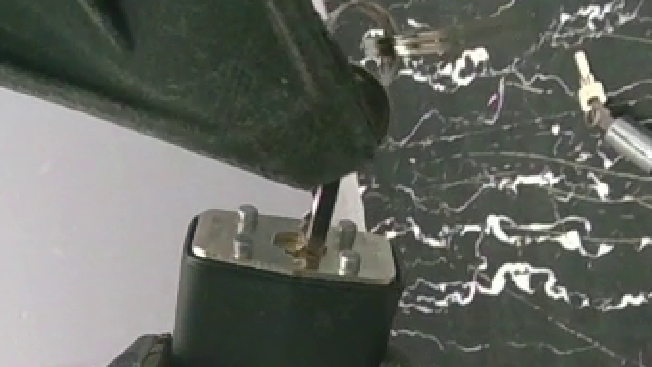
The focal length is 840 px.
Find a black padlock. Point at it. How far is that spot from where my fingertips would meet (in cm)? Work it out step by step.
Where the fingertips would meet: at (268, 354), depth ≈ 14.9 cm
Black padlock: at (287, 306), depth ≈ 12.3 cm
Forward = object depth − fingertip depth = 12.3 − 14.9 = -2.6 cm
Right of the fingertips ≈ 0.3 cm
Down from the fingertips ≈ -1.0 cm
Straight-line distance = √(forward² + right² + down²) = √((-2.6)² + 0.3² + (-1.0)²) = 2.8 cm
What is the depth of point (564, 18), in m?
0.563
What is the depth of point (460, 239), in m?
0.700
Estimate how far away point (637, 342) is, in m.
0.563
